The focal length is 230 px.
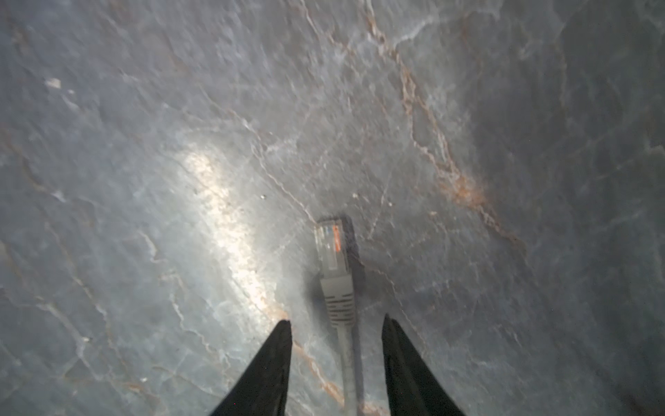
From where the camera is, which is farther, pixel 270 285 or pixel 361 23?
pixel 270 285

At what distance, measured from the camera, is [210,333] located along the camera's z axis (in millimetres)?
115

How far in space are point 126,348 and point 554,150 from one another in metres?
0.214

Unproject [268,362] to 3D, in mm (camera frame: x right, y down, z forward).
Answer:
(-20, 45, 70)

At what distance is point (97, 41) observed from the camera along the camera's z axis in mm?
91

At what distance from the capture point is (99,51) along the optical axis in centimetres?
9.2

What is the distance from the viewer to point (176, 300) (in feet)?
0.366

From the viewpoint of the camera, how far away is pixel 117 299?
0.112m

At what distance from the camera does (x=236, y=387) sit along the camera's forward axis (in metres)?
0.062

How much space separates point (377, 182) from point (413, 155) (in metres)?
0.018

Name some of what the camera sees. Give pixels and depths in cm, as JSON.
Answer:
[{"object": "stone-patterned table", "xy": [144, 144], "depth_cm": 9.8}]

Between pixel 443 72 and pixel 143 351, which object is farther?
pixel 143 351

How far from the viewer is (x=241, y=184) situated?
0.100 metres

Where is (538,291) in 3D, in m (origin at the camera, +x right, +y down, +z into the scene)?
(0.092, 0.039, 0.106)

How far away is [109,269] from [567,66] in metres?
0.210

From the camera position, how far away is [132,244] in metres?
0.107

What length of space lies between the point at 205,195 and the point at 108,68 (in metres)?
0.059
